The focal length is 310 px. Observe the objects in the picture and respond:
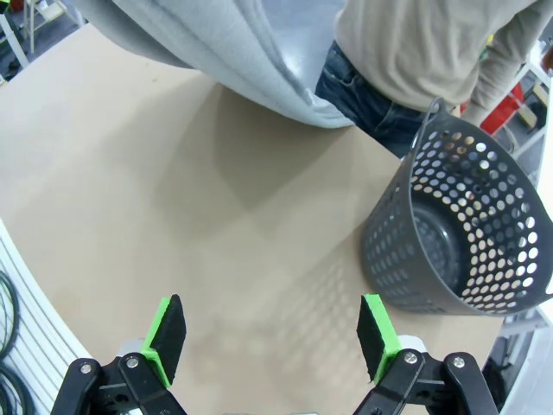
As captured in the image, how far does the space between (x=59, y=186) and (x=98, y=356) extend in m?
0.292

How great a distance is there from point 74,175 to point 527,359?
2.180 metres

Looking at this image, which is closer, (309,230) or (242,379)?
(242,379)

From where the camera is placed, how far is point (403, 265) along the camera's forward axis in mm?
319

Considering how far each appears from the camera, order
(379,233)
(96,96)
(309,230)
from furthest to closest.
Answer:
(96,96) → (309,230) → (379,233)

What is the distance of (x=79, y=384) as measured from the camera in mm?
73

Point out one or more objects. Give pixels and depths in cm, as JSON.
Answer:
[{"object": "table", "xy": [186, 164], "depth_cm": 49.1}]

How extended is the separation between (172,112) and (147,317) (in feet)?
1.158

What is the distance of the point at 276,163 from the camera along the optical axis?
0.509 m

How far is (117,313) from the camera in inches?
15.43

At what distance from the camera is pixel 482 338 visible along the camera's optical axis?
436 mm

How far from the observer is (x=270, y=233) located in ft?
1.523

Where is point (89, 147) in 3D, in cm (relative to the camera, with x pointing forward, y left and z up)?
(48.3, 33.5, 12.4)

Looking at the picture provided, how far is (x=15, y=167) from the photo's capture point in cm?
45.0

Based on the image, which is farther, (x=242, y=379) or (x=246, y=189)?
(x=246, y=189)

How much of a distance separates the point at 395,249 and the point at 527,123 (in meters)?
2.878

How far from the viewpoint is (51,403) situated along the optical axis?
16.45 inches

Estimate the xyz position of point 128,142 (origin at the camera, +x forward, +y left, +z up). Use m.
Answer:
(0.495, 0.258, 0.129)
